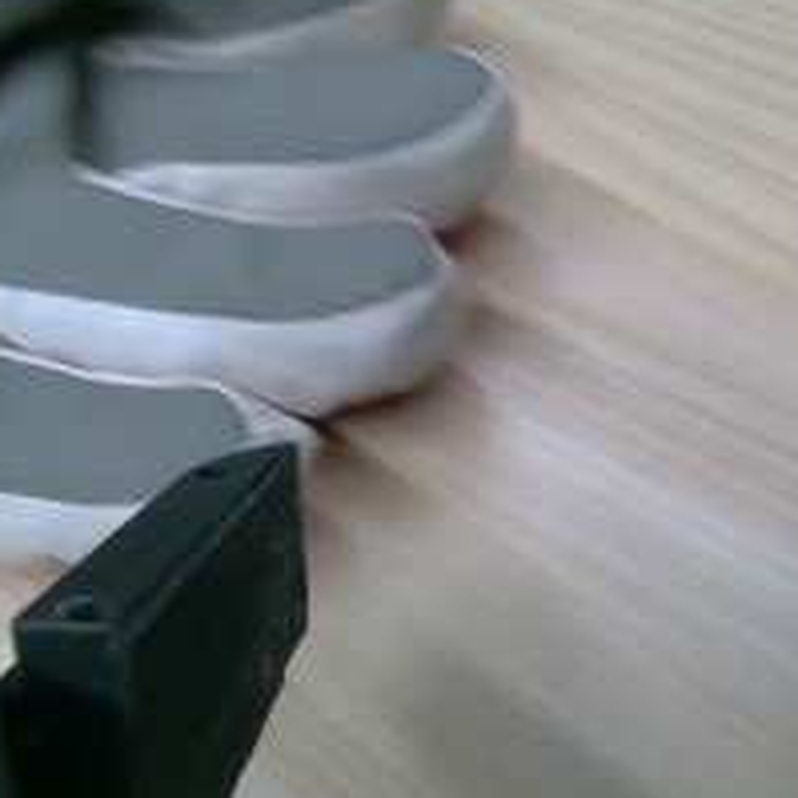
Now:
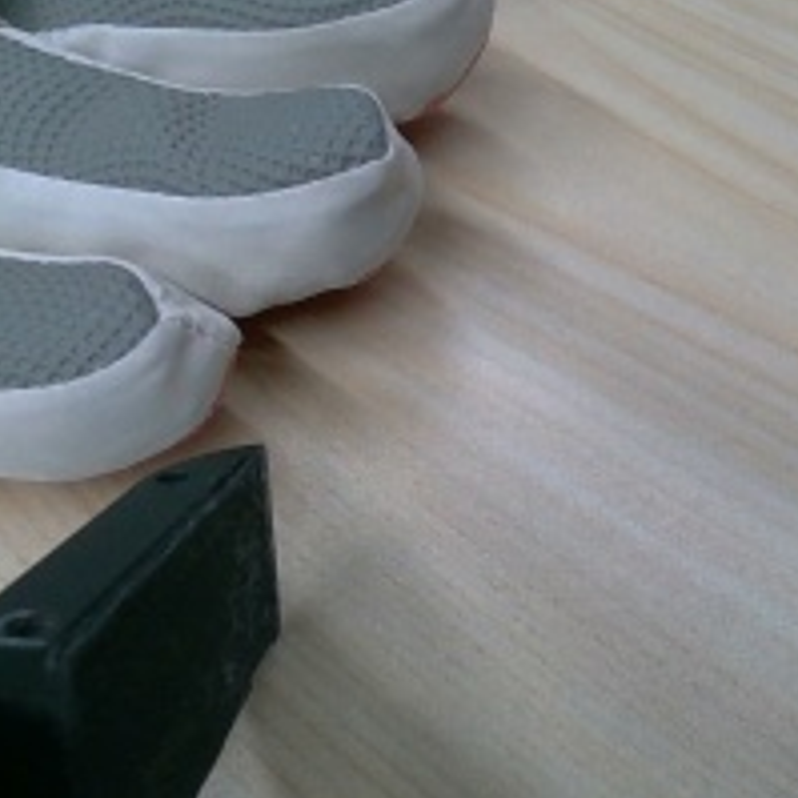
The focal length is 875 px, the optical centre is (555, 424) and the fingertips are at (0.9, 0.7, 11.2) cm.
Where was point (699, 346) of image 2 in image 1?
[714, 419]
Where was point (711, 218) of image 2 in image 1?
[720, 298]
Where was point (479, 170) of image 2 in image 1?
[510, 264]
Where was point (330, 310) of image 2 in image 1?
[390, 406]
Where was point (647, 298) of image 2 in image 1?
[667, 376]
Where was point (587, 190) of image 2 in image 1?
[607, 277]
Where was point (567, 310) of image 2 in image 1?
[596, 391]
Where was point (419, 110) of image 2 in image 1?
[455, 220]
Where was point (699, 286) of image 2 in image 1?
[712, 363]
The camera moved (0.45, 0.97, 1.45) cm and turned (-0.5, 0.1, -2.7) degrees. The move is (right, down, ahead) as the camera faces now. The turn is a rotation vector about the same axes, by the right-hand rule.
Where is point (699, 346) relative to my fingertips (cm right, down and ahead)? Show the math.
In image 1: (714, 419)
Lens distortion: small
With the camera's turn undone = (714, 419) rotated by (0.5, -0.1, 2.7) degrees = (713, 419)
Parallax in y = 419 - 346 = 73 px
Pixels from centre = 419 - 424 = -5 px
Depth = (focal length * move down - pixels from centre * move ahead) / parallax = (875 * 0.97 - (-5) * 1.45) / 73 = (848.75 - (-7.25)) / 73 = 856 / 73 = 11.7 cm
Right of the camera = (x - centre x) * depth / focal length = (699 - 555) * 11.7 / 875 = 1.9 cm
Down from the camera = (y - centre y) * depth / focal length = (346 - 424) * 11.7 / 875 = -1.0 cm
Offset = (right, down, depth) - fingertips = (1.9, -1.0, 11.7) - (0.9, 0.7, 11.2) = (1.0, -1.7, 0.5) cm
If I closed now, would that point be between the fingertips? maybe
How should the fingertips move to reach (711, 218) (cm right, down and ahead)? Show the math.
In image 1: (720, 298)
Lens distortion: small
With the camera's turn undone = (720, 298) rotated by (0.5, -0.1, 2.7) degrees = (725, 298)
Parallax in y = 298 - 218 = 80 px
Pixels from centre = 298 - 424 = -126 px
Depth = (focal length * move down - pixels from centre * move ahead) / parallax = (875 * 0.97 - (-126) * 1.45) / 80 = (848.75 - (-182.7)) / 80 = 1031.45 / 80 = 12.9 cm
Right of the camera = (x - centre x) * depth / focal length = (711 - 555) * 12.9 / 875 = 2.3 cm
Down from the camera = (y - centre y) * depth / focal length = (218 - 424) * 12.9 / 875 = -3.0 cm
Offset = (right, down, depth) - fingertips = (2.3, -3.0, 12.9) - (0.9, 0.7, 11.2) = (1.4, -3.7, 1.7) cm
If I closed now, would that point be between the fingertips? no
